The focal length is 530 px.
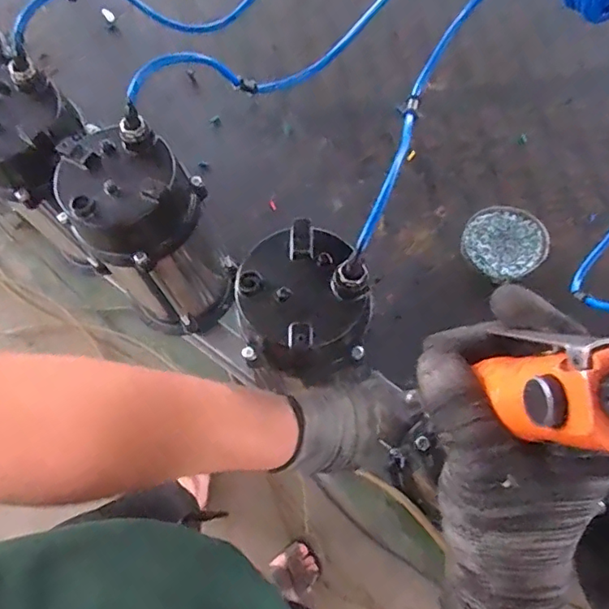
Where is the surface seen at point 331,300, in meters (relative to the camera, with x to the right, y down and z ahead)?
(0.022, -0.003, 0.437)

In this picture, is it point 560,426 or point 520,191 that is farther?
point 520,191

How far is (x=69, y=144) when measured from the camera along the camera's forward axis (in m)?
0.488

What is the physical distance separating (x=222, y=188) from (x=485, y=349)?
23.18 inches

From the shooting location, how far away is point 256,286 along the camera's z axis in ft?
1.454

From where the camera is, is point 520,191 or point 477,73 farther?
point 477,73

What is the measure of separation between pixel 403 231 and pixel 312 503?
3.282 ft

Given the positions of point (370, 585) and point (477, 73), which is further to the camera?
point (370, 585)

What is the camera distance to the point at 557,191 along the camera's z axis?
2.482 ft

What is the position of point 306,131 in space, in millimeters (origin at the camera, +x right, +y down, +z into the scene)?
(3, -265, 809)

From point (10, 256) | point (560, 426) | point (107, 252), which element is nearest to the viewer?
point (560, 426)

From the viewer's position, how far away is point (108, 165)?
494 millimetres

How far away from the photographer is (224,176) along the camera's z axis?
30.86 inches

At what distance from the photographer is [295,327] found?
421 millimetres

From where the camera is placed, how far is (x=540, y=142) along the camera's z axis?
792 mm

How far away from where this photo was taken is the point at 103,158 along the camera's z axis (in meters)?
0.492

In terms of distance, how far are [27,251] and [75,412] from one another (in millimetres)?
1452

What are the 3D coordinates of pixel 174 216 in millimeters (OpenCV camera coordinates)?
(-127, -86, 515)

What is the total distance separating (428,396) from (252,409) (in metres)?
0.184

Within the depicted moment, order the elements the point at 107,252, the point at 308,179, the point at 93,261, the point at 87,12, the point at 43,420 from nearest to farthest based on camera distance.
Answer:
the point at 43,420, the point at 107,252, the point at 93,261, the point at 308,179, the point at 87,12

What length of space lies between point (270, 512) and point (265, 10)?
4.116 feet

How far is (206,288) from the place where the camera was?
2.286 feet

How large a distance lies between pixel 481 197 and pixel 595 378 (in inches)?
24.34
